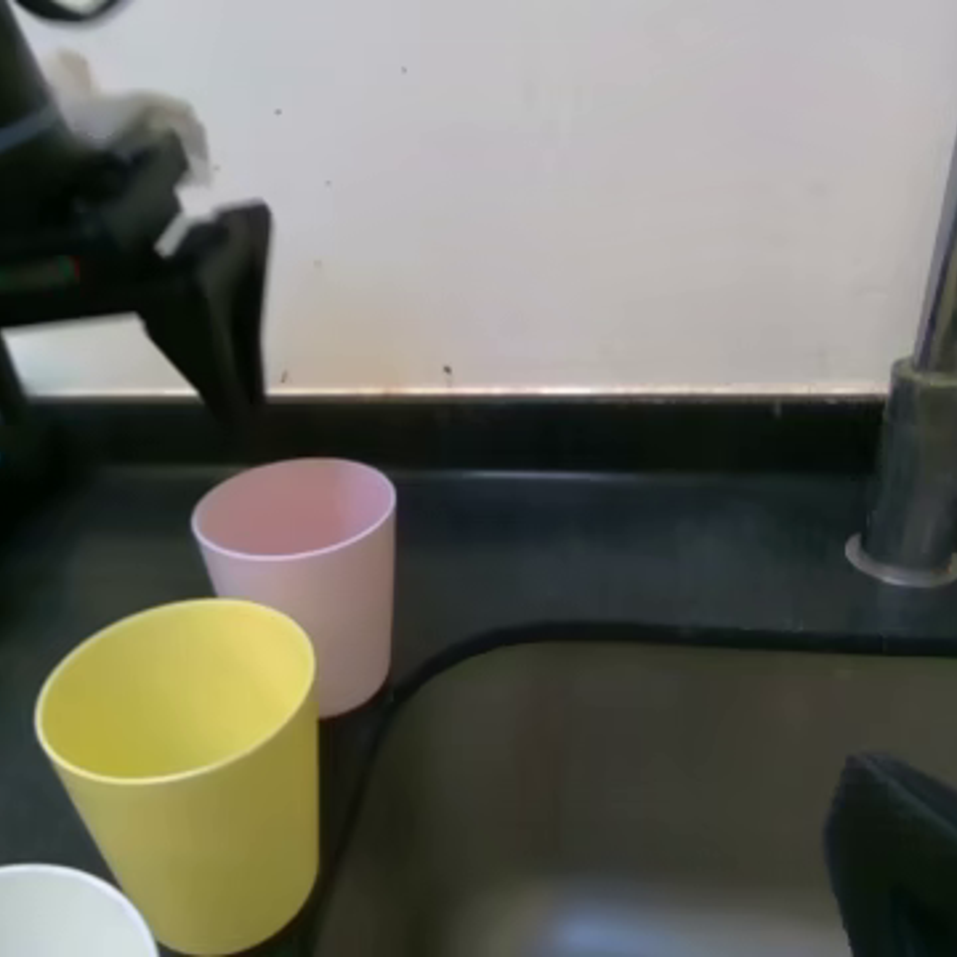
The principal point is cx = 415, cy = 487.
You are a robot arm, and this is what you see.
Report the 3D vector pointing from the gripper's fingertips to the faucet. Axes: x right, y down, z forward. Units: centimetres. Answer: (22.0, -4.1, 25.9)
